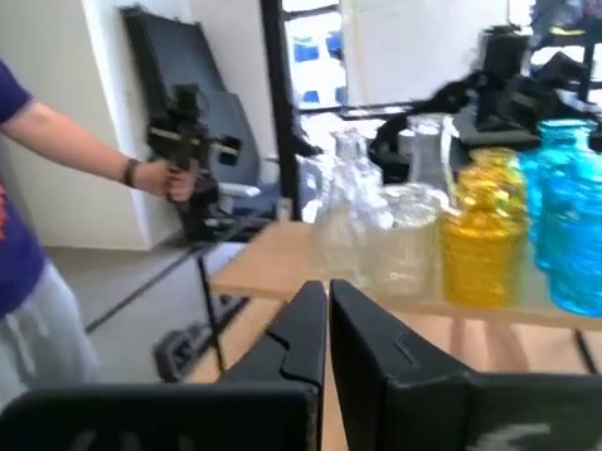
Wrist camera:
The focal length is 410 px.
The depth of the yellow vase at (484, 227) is 326 mm.
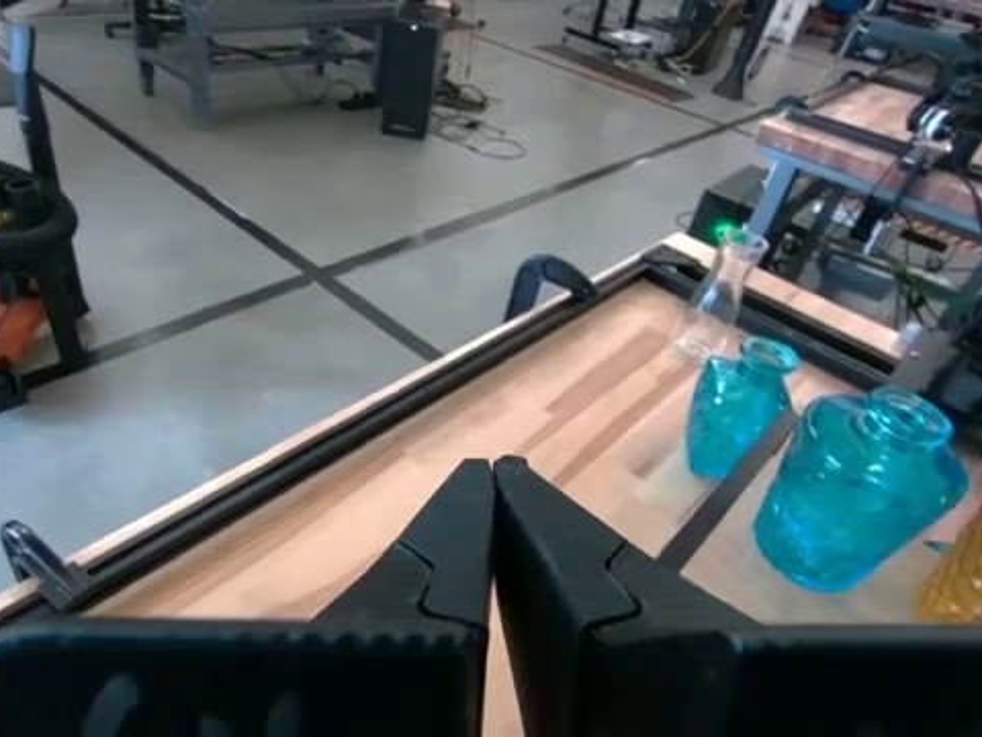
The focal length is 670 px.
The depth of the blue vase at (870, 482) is 282 mm.
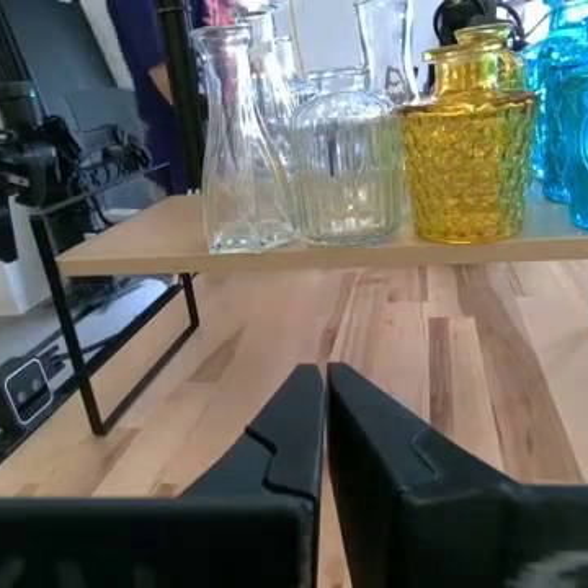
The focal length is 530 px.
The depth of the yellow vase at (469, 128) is 265 mm.
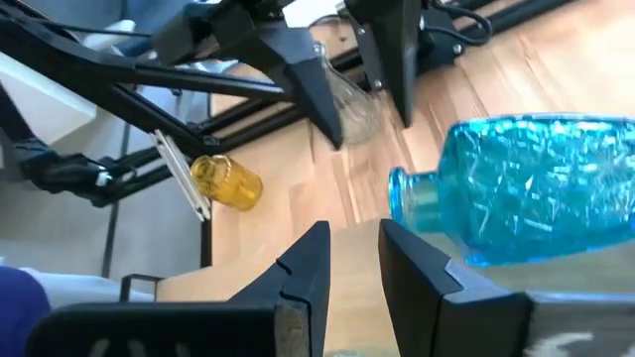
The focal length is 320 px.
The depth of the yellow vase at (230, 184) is 435 mm.
